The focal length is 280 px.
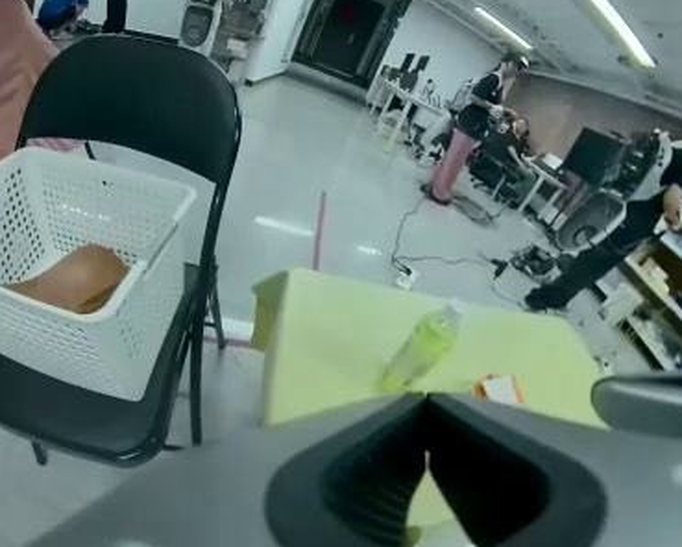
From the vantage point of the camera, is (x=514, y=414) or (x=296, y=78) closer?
(x=514, y=414)

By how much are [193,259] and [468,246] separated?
1829mm

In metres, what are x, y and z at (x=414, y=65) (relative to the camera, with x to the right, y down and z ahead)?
(0.959, -3.200, 3.507)

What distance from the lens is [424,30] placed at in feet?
12.734

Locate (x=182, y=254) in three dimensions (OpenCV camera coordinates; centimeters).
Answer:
(-25.7, -2.8, 44.4)

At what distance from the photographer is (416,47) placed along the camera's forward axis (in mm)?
4069

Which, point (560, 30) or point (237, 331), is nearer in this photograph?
point (237, 331)

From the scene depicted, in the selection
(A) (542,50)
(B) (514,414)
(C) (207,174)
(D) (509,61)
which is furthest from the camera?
(A) (542,50)

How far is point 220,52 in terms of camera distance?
114.69 inches

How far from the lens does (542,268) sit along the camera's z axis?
203.1 centimetres

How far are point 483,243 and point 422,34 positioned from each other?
4.506m

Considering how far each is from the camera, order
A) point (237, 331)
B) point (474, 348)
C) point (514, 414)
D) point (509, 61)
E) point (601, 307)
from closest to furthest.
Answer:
point (514, 414)
point (474, 348)
point (237, 331)
point (509, 61)
point (601, 307)

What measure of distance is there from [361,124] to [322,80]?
203.1cm

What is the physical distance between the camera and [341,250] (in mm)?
1472

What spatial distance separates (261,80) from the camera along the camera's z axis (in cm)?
375.2

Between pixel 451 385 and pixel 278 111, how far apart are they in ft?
10.884

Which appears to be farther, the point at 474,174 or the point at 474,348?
the point at 474,174

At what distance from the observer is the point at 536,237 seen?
114.60 inches

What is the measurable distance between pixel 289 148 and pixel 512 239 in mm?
2371

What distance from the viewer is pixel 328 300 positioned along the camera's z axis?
58.9 centimetres

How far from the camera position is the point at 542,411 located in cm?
49.7

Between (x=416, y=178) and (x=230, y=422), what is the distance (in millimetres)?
2777

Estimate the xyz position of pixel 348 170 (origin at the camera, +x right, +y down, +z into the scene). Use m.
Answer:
(0.039, -0.877, 2.322)
